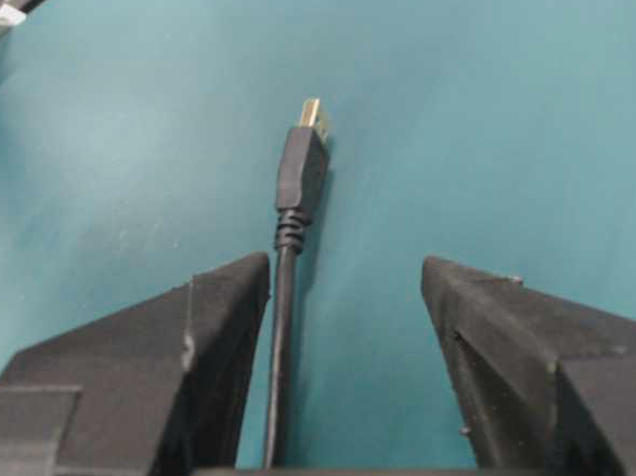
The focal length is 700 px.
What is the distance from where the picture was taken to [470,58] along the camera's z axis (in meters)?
0.247

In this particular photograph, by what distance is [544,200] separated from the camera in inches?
8.82

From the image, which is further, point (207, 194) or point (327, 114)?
point (327, 114)

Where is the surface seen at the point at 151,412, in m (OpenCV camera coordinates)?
(-0.017, 0.017, 0.070)

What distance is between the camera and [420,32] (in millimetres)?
250

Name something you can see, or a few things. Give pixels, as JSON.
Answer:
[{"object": "wire", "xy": [285, 287]}]

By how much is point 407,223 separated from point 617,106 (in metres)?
0.093

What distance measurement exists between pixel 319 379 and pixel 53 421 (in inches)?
4.85

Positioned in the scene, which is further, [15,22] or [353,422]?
[15,22]

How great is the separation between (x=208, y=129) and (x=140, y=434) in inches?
6.34

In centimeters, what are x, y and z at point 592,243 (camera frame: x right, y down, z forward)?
(8.5, 0.2, 21.9)

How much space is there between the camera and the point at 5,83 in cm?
21.5

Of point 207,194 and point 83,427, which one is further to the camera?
point 207,194

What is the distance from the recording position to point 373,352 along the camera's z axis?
19.3cm

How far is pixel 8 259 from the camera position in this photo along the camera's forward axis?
7.45 inches

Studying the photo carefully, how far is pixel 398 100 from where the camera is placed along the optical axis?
23.5 centimetres

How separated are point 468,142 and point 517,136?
0.017m

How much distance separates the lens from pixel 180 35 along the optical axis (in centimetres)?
23.4
